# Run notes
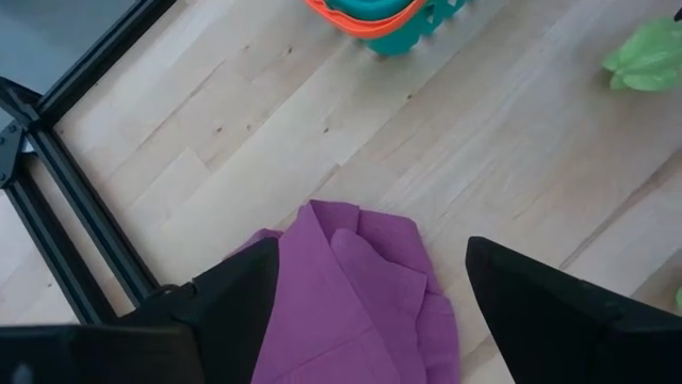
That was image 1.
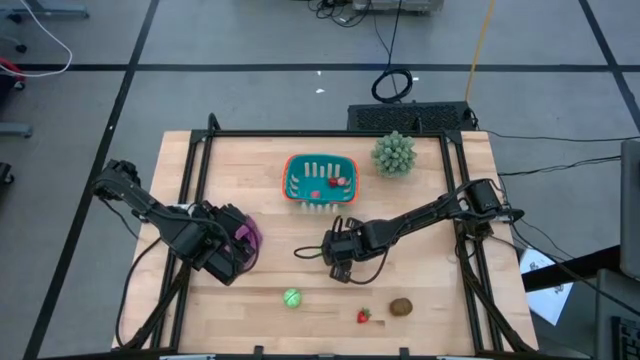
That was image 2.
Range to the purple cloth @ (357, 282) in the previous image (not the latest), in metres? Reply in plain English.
The purple cloth @ (357, 282) in the previous image (not the latest) is at a depth of 0.239 metres.
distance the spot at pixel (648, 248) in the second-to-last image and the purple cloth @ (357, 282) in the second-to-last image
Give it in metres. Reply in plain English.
A straight line from the spot at pixel (648, 248) in the second-to-last image to the purple cloth @ (357, 282) in the second-to-last image would be 0.222 metres long.
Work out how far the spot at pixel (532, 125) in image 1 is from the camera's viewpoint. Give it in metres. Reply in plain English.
The camera is separated from the spot at pixel (532, 125) in image 1 by 0.294 metres.
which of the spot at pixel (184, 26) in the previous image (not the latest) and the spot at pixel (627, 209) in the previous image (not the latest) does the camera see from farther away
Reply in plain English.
Of the spot at pixel (184, 26) in the previous image (not the latest) and the spot at pixel (627, 209) in the previous image (not the latest), the camera is farther from the spot at pixel (184, 26) in the previous image (not the latest).
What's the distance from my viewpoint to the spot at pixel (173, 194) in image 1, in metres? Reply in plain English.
Measured from the camera, the spot at pixel (173, 194) in image 1 is 0.360 metres away.
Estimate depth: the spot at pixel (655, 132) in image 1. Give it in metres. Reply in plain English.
The spot at pixel (655, 132) in image 1 sits 0.272 metres from the camera.
